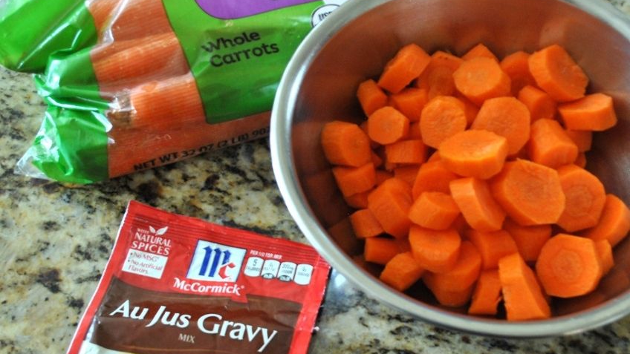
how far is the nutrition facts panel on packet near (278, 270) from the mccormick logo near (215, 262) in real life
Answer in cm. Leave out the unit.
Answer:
3.2
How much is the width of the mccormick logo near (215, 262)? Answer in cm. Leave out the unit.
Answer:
2.6
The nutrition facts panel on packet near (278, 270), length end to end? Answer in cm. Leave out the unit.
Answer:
3.3
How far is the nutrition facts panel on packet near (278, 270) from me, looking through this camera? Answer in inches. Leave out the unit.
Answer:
17.2
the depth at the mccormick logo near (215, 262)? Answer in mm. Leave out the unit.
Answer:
438
